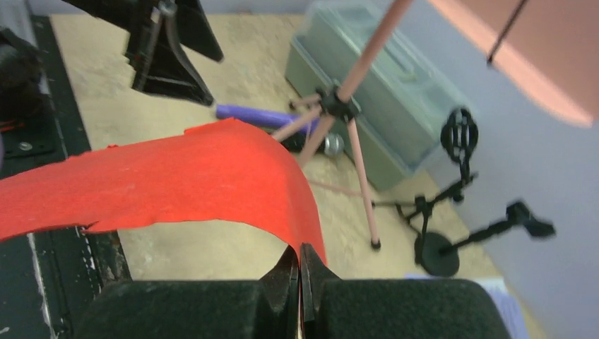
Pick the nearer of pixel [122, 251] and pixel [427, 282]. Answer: pixel [427, 282]
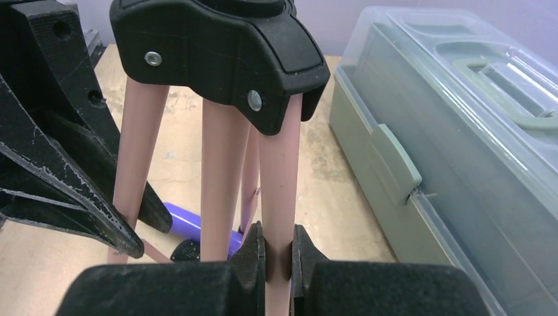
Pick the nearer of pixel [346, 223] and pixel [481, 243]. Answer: pixel [481, 243]
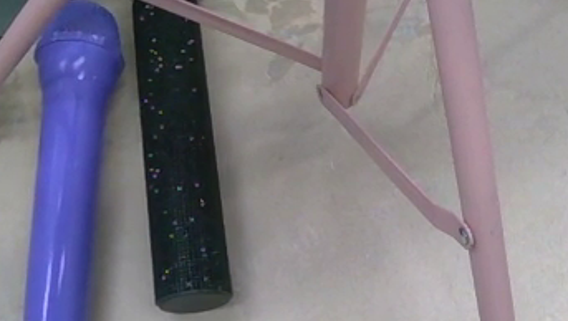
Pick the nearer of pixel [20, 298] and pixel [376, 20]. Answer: pixel [20, 298]
